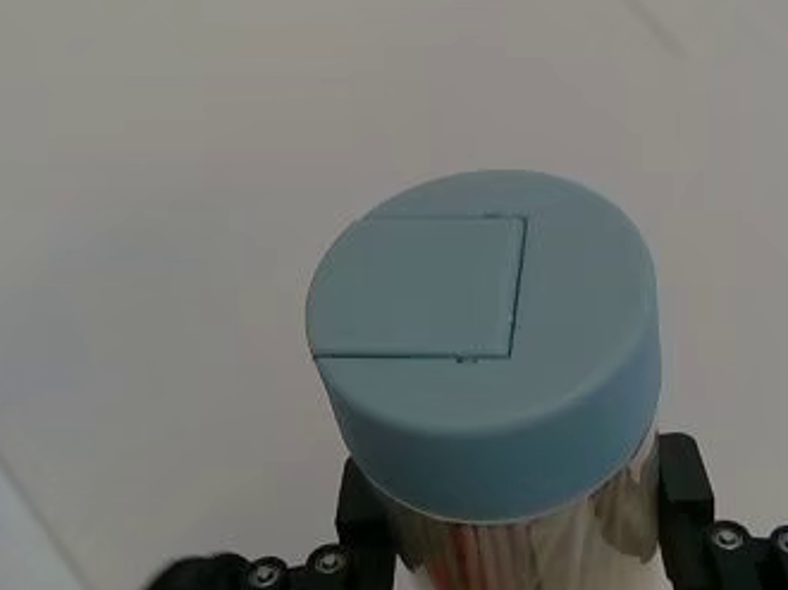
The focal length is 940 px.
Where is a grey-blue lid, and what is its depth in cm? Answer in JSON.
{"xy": [483, 326], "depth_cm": 11.8}
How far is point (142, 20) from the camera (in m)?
0.431
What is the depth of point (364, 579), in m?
0.140
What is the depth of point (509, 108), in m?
0.368
